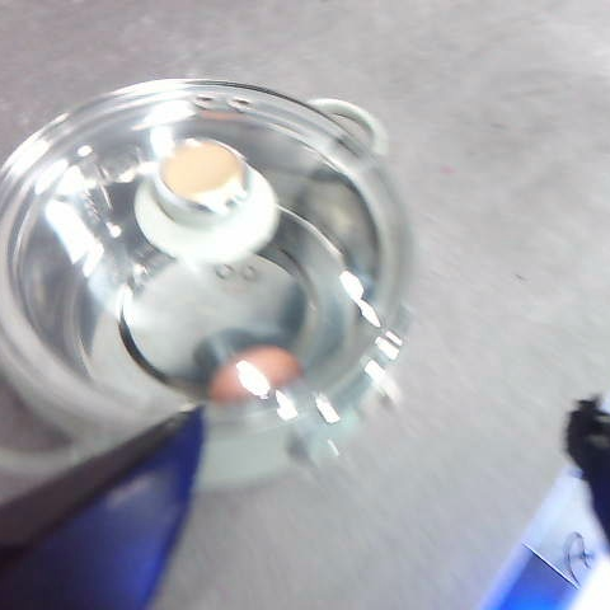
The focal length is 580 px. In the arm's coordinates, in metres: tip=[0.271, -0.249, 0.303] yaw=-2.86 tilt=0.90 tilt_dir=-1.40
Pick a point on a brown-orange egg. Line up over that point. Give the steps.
Brown-orange egg: pixel (254, 372)
Where the gripper would land: (326, 571)
Gap right in the image ≈ -0.054 m
Gap up in the image ≈ 0.105 m
Image right, in the arm's axes = (cos(yaw), sin(yaw)) = (cos(-2.86), sin(-2.86)) = (-0.961, -0.278)
Image up, in the arm's axes = (-sin(yaw), cos(yaw)) = (0.278, -0.961)
Move = gap right * image right + gap up * image up = -0.054 * (-0.961, -0.278) + 0.105 * (0.278, -0.961) = (0.081, -0.086) m
New position = tip + move = (0.271, -0.249) + (0.081, -0.086) = (0.352, -0.335) m
Distance to move = sqrt(0.081^2 + (-0.086)^2) = 0.118 m
Already lined up (within 0.02 m)? 0.118 >= 0.02, so no
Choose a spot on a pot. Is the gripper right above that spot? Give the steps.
Pot: pixel (264, 451)
Where the gripper would land: (326, 571)
Gap right in the image ≈ -0.042 m
Gap up in the image ≈ 0.053 m
Image right, in the arm's axes = (cos(yaw), sin(yaw)) = (cos(-2.86), sin(-2.86)) = (-0.961, -0.278)
Image up, in the arm's axes = (-sin(yaw), cos(yaw)) = (0.278, -0.961)
Move = gap right * image right + gap up * image up = -0.042 * (-0.961, -0.278) + 0.053 * (0.278, -0.961) = (0.055, -0.039) m
New position = tip + move = (0.271, -0.249) + (0.055, -0.039) = (0.326, -0.288) m
Distance to move = sqrt(0.055^2 + (-0.039)^2) = 0.067 m
Lined up (within 0.02 m)? 0.067 >= 0.02, so no
